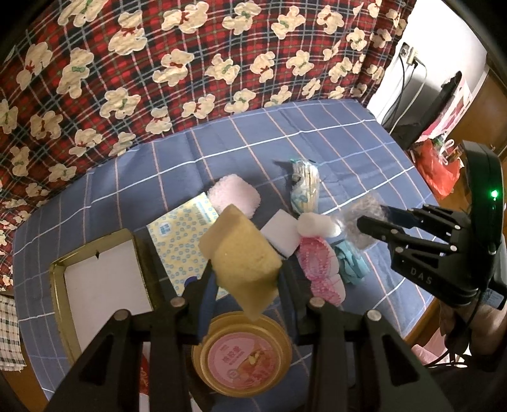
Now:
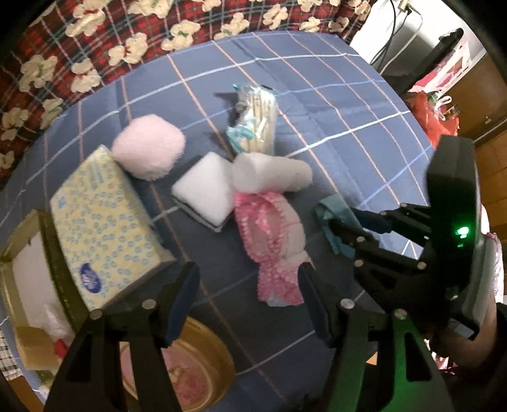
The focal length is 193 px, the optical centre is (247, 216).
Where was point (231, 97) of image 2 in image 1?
[285, 165]
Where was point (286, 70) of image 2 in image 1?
[321, 142]
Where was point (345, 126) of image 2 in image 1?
[363, 188]
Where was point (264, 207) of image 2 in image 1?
[318, 246]
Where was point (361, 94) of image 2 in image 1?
[375, 158]
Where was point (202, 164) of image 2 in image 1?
[278, 217]
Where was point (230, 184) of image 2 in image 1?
[296, 231]
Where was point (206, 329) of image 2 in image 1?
[277, 324]
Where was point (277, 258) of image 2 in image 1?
[323, 277]
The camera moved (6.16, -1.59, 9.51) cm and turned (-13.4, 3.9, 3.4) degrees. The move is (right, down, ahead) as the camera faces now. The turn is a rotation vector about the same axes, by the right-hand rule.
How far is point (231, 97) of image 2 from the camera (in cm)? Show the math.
In image 1: (285, 165)
Lens distortion: too large to triangulate
Depth by eye ≈ 22.4 cm
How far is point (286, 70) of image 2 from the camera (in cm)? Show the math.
In image 1: (321, 142)
Lens distortion: too large to triangulate
Depth by eye ≈ 24.9 cm
